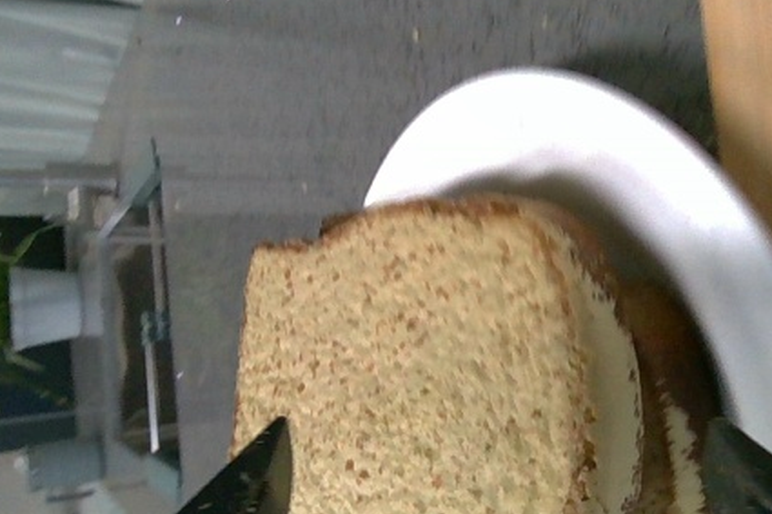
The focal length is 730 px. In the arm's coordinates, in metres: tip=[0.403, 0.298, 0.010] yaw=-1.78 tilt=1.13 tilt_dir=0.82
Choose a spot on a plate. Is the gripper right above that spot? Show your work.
Plate: pixel (554, 135)
Where the gripper would land: (741, 402)
Error right in the image ≈ -0.047 m
Error up in the image ≈ 0.052 m
Image right, in the arm's axes = (cos(yaw), sin(yaw)) = (cos(-1.78), sin(-1.78)) = (-0.208, -0.978)
Image up, in the arm's axes = (-sin(yaw), cos(yaw)) = (0.978, -0.208)
Move = error right × image right + error up × image up = -0.047 × (-0.208, -0.978) + 0.052 × (0.978, -0.208) = (0.061, 0.035) m
New position = tip + move = (0.403, 0.298) + (0.061, 0.035) = (0.464, 0.333) m
Distance to move = √(0.061² + 0.035²) = 0.070 m
Lined up (within 0.02 m)? 0.070 ≥ 0.02, so no
